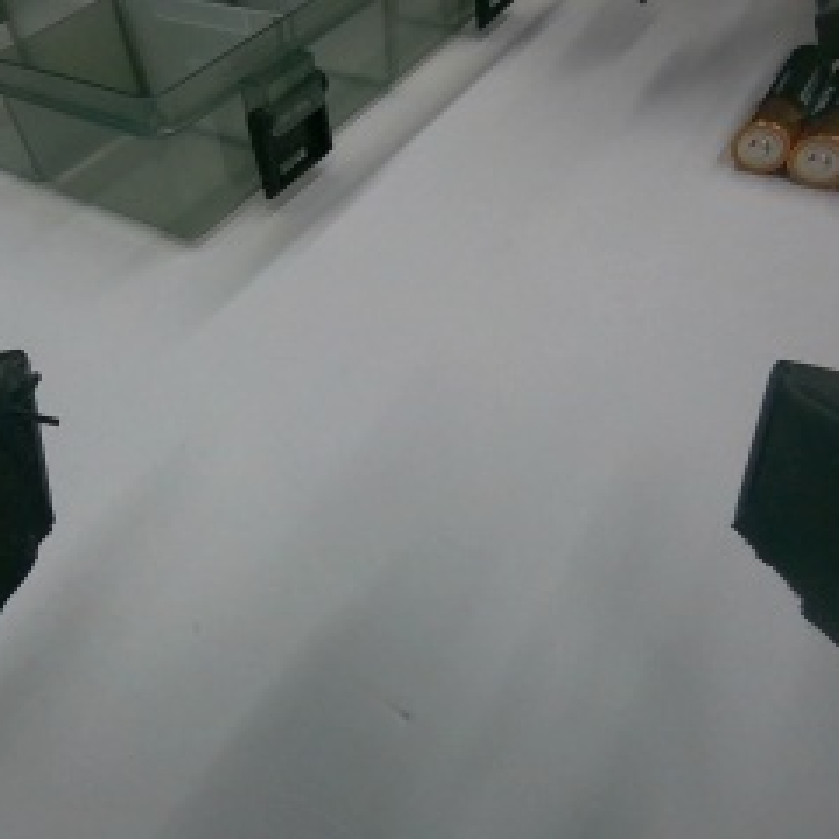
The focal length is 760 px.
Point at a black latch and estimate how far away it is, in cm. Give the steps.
Pixel: (291, 131)
Edge pixels: (283, 66), (296, 177)
Apparent span = √((296 − 283)² + (177 − 66)²) = 112 px
Actual span ≈ 3.0 cm
Distance = focal length × actual span / apparent span = 760 × 3.0 / 112 = 20.4 cm
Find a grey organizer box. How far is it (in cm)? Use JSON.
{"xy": [155, 103], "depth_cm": 17.2}
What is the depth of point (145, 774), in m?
0.116
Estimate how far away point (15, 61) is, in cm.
20.7
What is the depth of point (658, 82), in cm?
24.2
